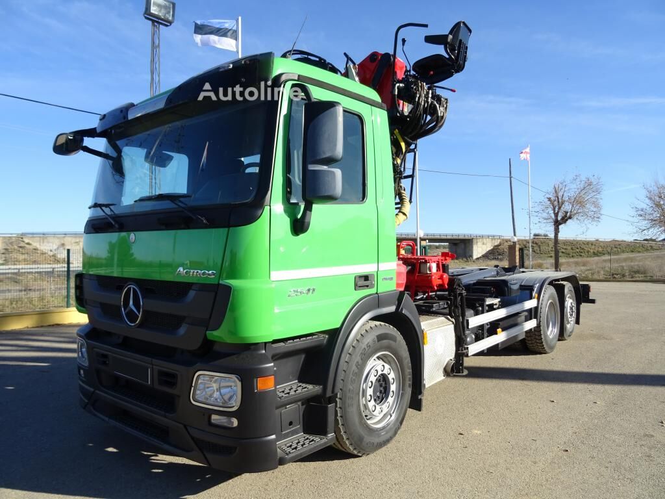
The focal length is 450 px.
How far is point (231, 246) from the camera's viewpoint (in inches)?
102

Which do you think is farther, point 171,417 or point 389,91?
point 389,91

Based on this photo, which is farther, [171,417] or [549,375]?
[549,375]

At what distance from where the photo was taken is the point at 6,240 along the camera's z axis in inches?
406

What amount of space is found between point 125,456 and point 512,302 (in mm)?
5220

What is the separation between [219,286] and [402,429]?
2431 mm

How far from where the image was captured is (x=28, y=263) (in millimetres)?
10023

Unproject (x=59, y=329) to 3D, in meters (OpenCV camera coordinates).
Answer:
(-5.72, 1.67, 9.50)

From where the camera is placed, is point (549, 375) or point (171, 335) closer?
point (171, 335)

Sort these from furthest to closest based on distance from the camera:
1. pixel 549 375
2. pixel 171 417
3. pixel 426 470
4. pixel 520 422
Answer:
pixel 549 375 → pixel 520 422 → pixel 426 470 → pixel 171 417

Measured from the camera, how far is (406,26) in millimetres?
4582

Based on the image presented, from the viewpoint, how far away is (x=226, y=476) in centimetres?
326

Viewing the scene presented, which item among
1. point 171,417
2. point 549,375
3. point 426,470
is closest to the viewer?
point 171,417

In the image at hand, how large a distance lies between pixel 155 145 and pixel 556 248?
79.4ft

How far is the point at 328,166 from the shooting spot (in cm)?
307

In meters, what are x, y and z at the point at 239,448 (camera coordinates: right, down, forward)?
(-0.53, 1.13, 2.57)

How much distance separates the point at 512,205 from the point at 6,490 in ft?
108

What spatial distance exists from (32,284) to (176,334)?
9.20 m

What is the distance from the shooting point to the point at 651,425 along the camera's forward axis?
4.14 metres

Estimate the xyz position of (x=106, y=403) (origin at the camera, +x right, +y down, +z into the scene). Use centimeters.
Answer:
(-166, 113, 334)

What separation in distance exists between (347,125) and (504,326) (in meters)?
4.04

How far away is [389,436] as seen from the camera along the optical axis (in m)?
3.59

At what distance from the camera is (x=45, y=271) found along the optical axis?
10102 millimetres
